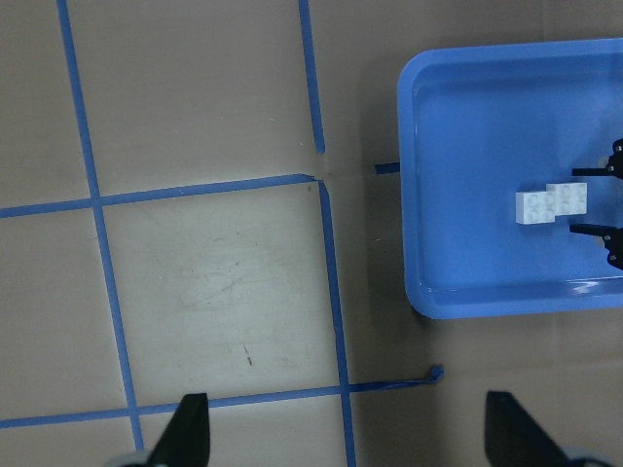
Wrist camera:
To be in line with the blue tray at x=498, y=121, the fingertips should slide 18 cm to the right.
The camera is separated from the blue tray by 47 cm.
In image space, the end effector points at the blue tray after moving up.
